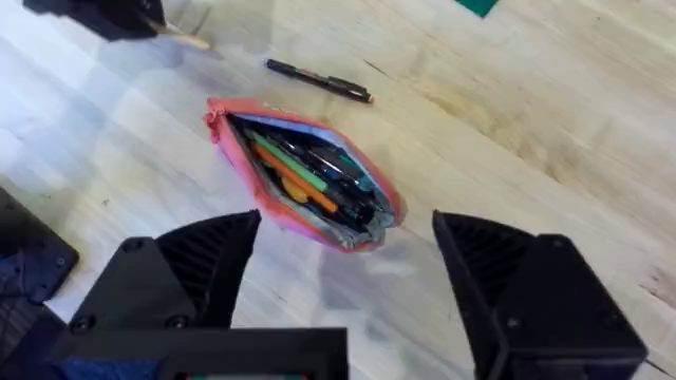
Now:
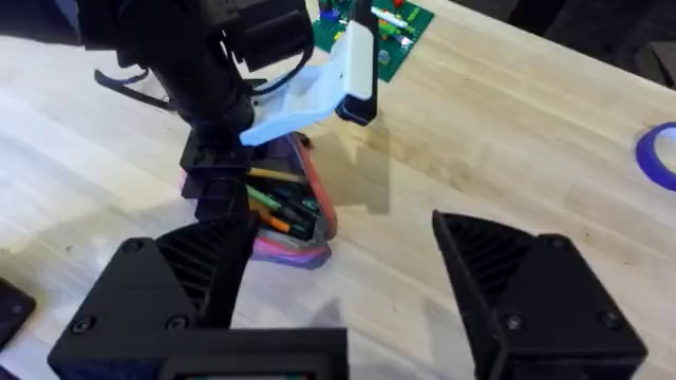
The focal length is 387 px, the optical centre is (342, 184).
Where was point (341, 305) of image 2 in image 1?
[388, 303]
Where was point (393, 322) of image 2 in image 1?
[446, 330]
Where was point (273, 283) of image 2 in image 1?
[314, 267]
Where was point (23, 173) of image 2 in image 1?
[57, 112]
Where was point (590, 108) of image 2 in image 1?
out of view
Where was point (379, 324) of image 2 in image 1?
[429, 330]
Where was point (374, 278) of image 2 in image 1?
[430, 277]
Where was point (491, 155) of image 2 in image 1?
[611, 135]
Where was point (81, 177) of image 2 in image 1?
[114, 122]
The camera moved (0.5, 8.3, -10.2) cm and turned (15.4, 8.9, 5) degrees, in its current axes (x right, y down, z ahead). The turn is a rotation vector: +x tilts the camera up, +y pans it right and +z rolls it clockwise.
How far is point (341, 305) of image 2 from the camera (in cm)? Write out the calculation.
Same point in image 1: (388, 303)
Lens distortion: small
With the camera's turn undone = (388, 303) rotated by (-15.4, -8.9, -5) degrees = (346, 426)
Disparity in y = 426 − 305 = 121 px
Pixels from centre = 426 − 184 = 242 px
Depth = (focal length × move down − pixels from centre × move ahead) / disparity = (387 × 8.3 − 242 × (-10.2)) / 121 = (3212.1 − (-2468.4)) / 121 = 5680.5 / 121 = 46.9 cm
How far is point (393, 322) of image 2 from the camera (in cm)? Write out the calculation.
Same point in image 1: (446, 330)
Lens distortion: small
With the camera's turn undone = (446, 330) rotated by (-15.4, -8.9, -5) degrees = (412, 449)
Disparity in y = 449 − 322 = 127 px
Pixels from centre = 449 − 184 = 265 px
Depth = (focal length × move down − pixels from centre × move ahead) / disparity = (387 × 8.3 − 265 × (-10.2)) / 127 = (3212.1 − (-2703)) / 127 = 5915.1 / 127 = 46.6 cm
